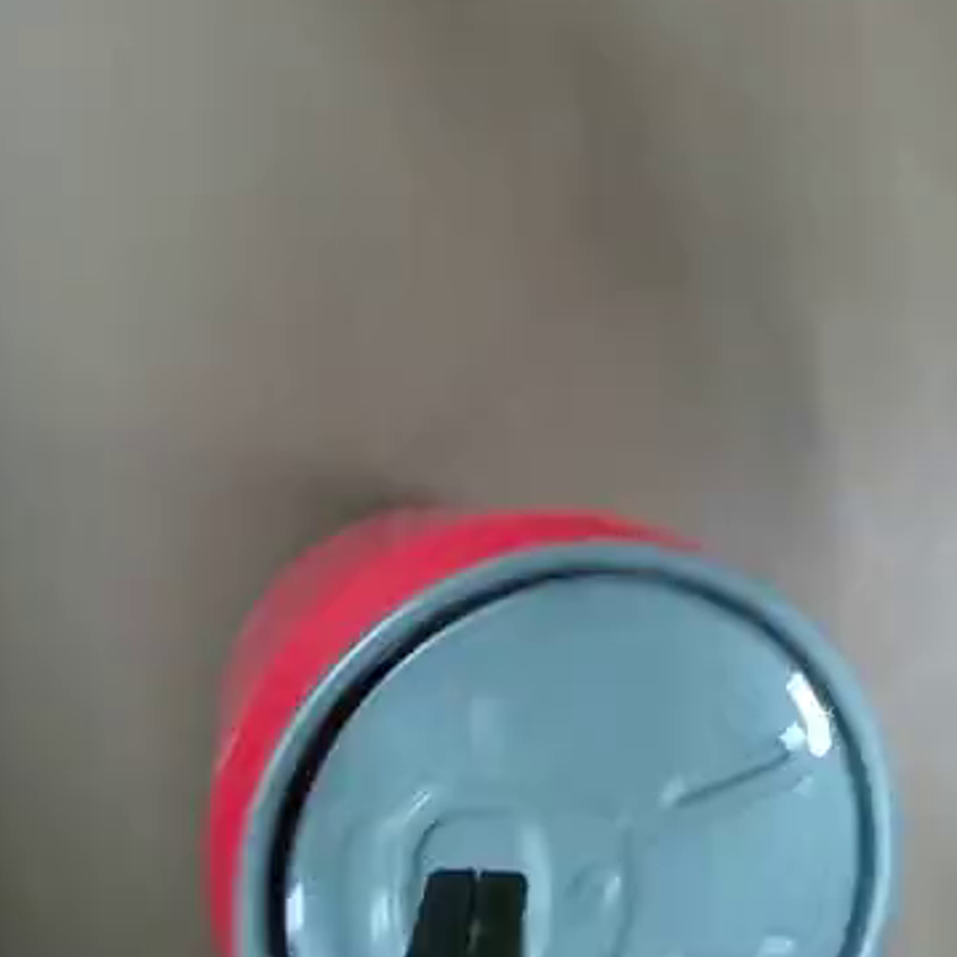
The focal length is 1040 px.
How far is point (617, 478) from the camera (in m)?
0.461
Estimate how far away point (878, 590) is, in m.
0.499
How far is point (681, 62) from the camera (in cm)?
45.8
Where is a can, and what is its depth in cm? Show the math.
Pixel: (563, 699)
Endpoints: (217, 763), (888, 793)
Size in pixels = √((888 − 217)² + (793 − 763)²) = 672 px
Actual size ≈ 16.5 cm
Distance from the camera = focal length × actual size / size in pixels = 1040 × 16.5 / 672 = 25.5 cm
